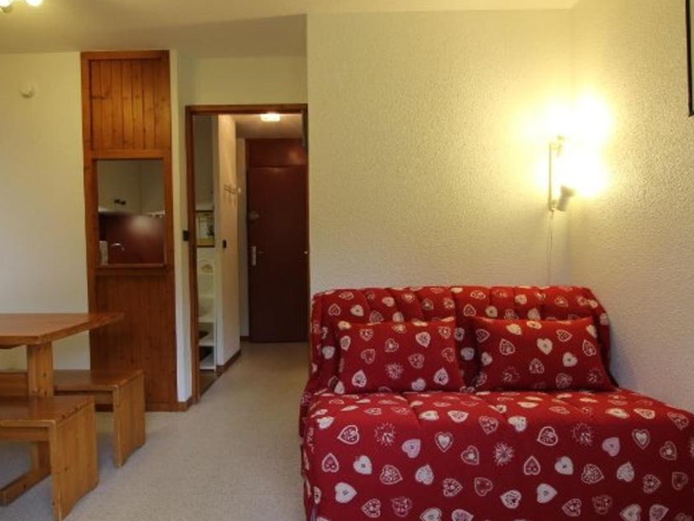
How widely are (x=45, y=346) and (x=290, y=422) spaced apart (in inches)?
56.2

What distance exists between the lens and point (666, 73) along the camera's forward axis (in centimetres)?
200

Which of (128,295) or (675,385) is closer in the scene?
(675,385)

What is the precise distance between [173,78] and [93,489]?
240 centimetres

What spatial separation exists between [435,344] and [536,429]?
21.9 inches

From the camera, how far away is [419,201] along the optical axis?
8.97 feet

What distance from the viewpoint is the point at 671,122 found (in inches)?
77.8

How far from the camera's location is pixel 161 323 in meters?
3.21

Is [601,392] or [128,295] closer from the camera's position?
[601,392]

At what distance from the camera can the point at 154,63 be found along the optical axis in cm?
318

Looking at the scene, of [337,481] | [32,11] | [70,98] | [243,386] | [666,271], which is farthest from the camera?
[243,386]

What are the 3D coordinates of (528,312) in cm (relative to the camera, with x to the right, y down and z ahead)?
(84, 25, 236)

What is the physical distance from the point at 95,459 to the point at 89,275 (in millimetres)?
1427

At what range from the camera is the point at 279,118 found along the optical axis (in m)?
4.87

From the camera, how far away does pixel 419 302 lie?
239 centimetres

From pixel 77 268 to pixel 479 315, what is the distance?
254cm

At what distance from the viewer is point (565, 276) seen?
2.74m

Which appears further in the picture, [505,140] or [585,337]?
[505,140]

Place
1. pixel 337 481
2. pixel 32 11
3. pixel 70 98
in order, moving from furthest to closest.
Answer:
pixel 70 98 → pixel 32 11 → pixel 337 481

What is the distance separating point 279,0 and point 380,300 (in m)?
1.60

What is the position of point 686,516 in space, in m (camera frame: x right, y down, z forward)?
(1.15, 0.87, 1.70)

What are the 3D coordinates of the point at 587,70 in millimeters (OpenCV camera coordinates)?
(1194, -939, 2578)

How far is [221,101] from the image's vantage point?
11.0ft
